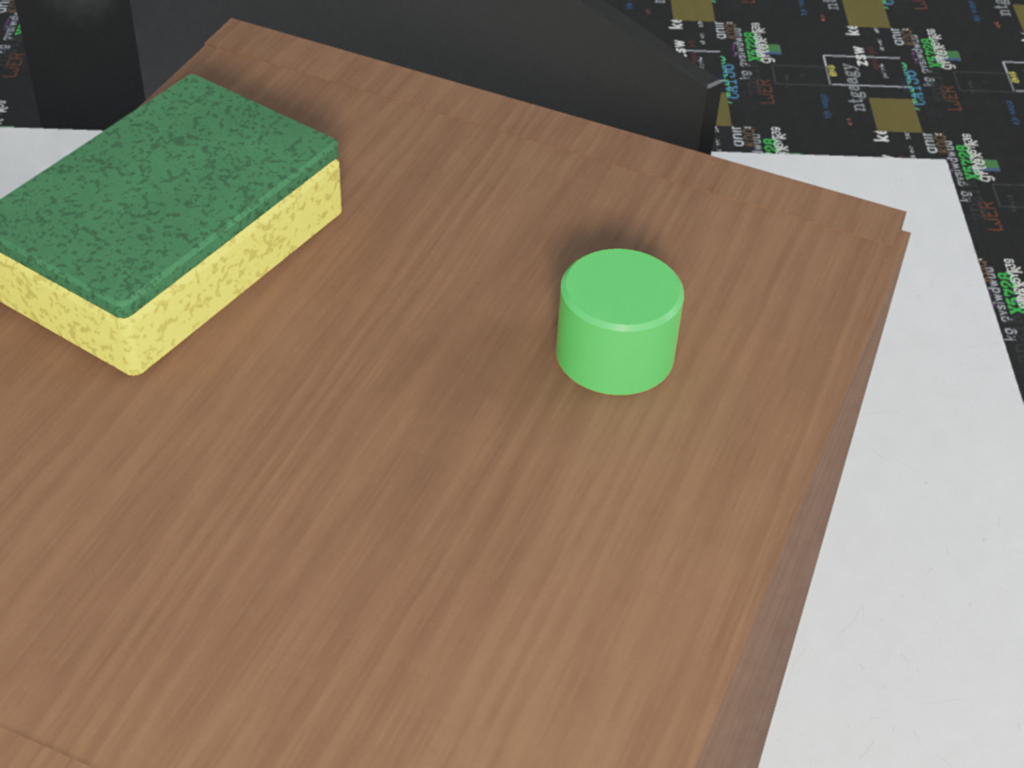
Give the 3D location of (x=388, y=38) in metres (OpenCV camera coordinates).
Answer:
(-0.061, -0.169, 0.756)

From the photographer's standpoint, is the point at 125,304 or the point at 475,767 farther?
the point at 125,304

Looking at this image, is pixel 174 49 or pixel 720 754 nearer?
pixel 720 754

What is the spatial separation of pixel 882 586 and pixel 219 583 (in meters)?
0.70

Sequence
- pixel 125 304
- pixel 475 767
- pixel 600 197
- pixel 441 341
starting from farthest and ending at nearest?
pixel 600 197, pixel 441 341, pixel 125 304, pixel 475 767

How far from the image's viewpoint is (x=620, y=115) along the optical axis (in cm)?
62.9

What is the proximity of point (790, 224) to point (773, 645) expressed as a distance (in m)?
0.13

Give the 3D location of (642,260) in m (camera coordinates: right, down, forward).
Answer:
(0.034, -0.033, 0.406)

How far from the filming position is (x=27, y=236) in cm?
40.1

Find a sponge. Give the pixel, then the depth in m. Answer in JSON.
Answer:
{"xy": [163, 220], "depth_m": 0.407}

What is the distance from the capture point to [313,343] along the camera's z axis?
1.363ft

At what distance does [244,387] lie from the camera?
40.3cm

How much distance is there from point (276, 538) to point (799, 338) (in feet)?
0.51

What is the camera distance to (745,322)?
1.404 feet

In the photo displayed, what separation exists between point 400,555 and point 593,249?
125 millimetres

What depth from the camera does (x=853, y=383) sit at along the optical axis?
0.43m

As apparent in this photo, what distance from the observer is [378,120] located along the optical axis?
48.8 cm

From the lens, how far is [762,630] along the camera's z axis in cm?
39.6
